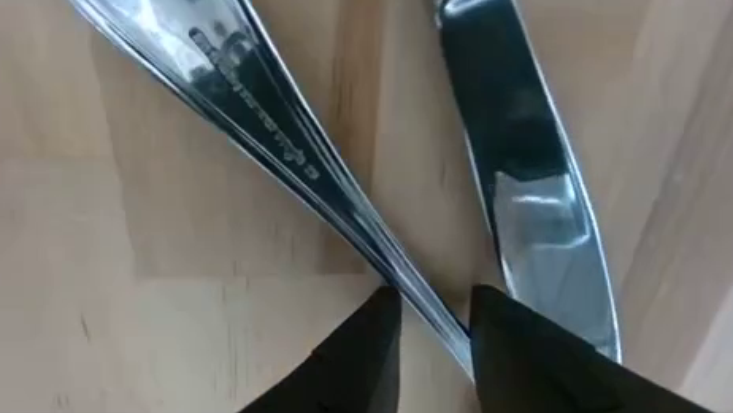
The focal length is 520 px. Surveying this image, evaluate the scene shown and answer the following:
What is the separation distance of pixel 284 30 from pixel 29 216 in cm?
5.5

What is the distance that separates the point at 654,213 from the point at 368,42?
0.07m

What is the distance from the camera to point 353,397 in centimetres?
6.0

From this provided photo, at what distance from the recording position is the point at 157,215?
92 mm

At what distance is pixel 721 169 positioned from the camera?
0.333 feet

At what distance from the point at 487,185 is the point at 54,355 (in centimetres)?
9.3

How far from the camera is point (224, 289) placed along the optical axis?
0.10 metres

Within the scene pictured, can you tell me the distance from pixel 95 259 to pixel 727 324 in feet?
0.47

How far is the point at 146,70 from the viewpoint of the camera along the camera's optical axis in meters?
0.08

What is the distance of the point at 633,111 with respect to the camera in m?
0.09

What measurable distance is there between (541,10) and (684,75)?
3.1 cm

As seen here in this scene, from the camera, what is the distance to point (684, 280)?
115 mm

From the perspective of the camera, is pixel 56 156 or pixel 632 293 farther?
pixel 632 293

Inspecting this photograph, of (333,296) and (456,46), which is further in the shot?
(333,296)

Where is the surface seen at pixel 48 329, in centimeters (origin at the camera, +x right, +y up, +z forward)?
(-6.2, -2.4, 10.2)

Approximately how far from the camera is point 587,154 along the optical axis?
9.7cm

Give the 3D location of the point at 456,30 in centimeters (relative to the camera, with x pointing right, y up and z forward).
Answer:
(1.4, 2.7, 8.0)

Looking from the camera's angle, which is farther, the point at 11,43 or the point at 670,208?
the point at 670,208

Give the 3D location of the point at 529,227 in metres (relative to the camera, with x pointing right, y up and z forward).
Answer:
(0.031, -0.004, 0.098)

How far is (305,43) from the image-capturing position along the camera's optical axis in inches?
3.18
